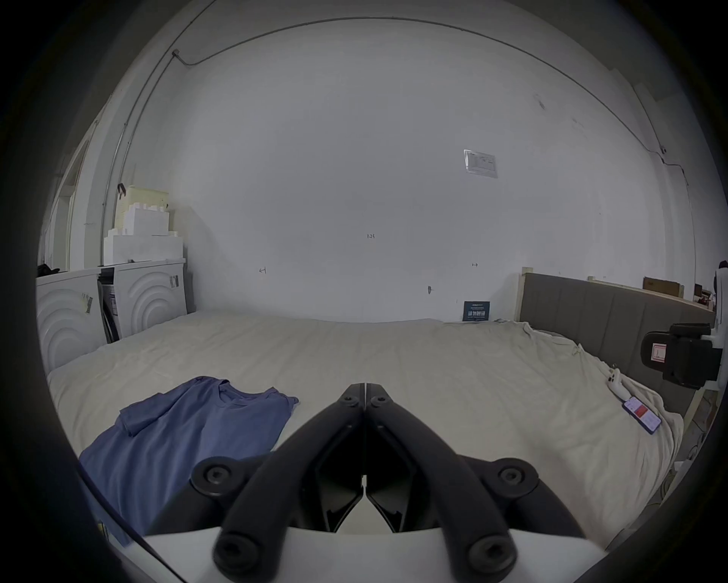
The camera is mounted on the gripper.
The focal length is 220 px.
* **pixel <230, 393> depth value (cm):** 42
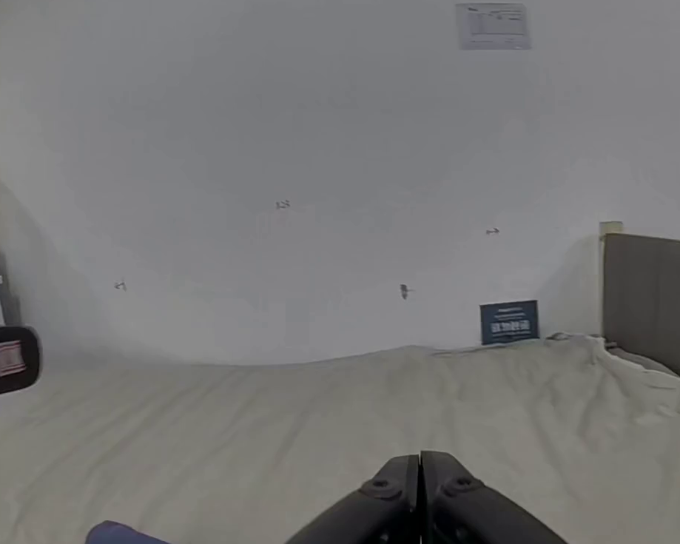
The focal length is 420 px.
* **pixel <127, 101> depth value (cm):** 129
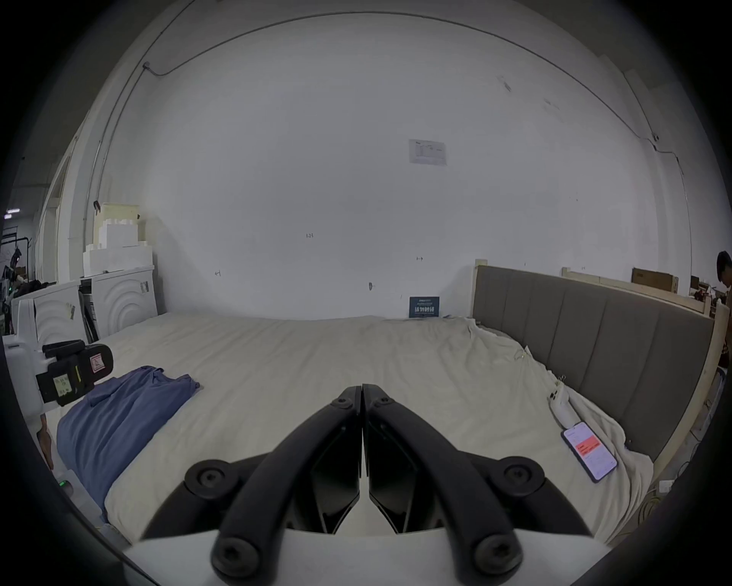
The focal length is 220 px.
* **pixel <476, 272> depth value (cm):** 108
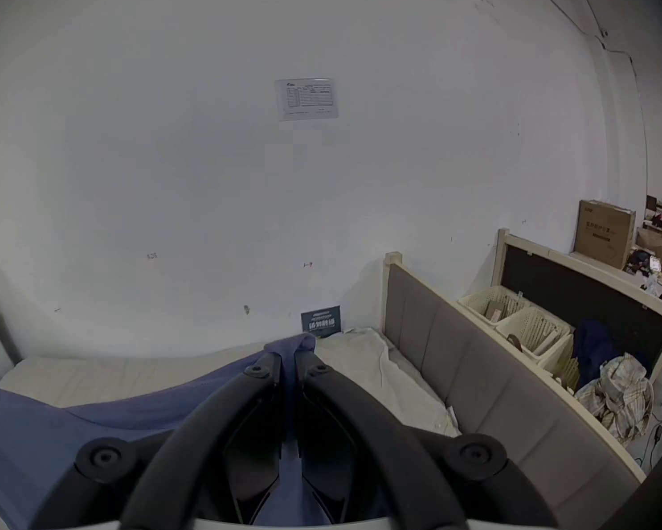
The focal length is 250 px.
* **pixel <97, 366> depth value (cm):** 77
